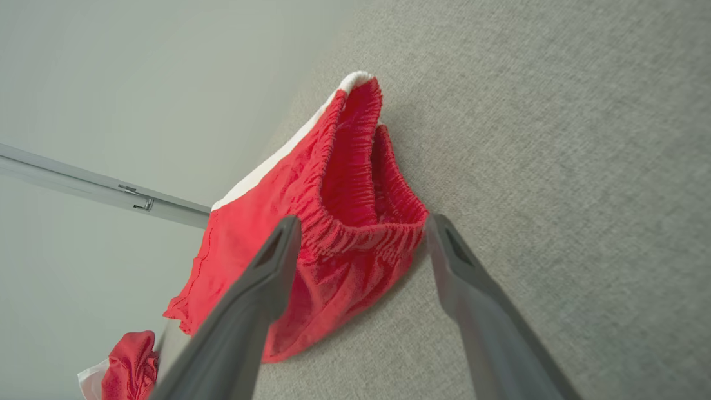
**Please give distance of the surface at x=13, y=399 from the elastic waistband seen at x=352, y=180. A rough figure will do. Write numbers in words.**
One hundred forty-seven centimetres

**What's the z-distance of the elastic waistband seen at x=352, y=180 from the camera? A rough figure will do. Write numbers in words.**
Fifteen centimetres

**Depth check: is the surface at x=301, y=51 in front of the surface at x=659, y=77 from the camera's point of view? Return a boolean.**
False

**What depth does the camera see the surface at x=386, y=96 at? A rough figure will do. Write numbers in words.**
Twenty-one centimetres

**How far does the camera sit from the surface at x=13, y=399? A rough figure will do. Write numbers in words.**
Ninety-three centimetres

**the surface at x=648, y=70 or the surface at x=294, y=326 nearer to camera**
The surface at x=648, y=70

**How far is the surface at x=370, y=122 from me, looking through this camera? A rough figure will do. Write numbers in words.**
Sixteen centimetres

